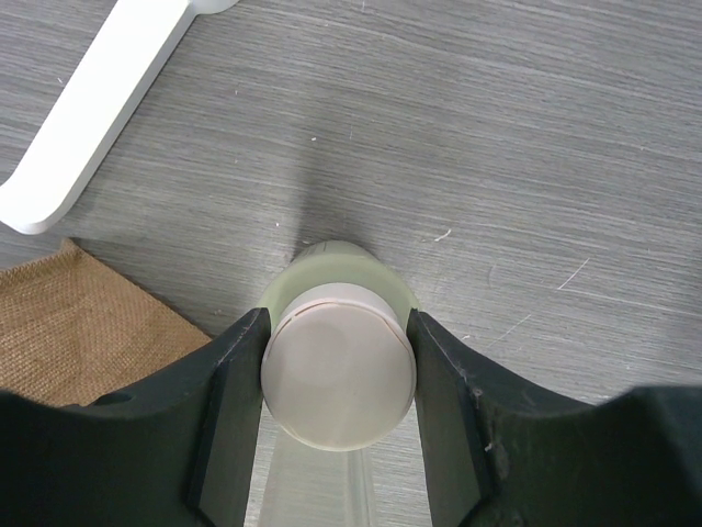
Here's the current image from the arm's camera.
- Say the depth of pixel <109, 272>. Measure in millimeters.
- Its depth is about 279 millimeters.
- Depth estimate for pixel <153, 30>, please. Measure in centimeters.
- 22.8 centimeters, roughly.
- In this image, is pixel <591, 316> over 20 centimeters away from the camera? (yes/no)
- yes
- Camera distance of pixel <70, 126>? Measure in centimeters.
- 23.8 centimeters or so.
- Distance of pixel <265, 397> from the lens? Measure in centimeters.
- Pixel <265, 397> sits about 12.7 centimeters away.
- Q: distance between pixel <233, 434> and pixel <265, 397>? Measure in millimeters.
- That's roughly 25 millimeters.
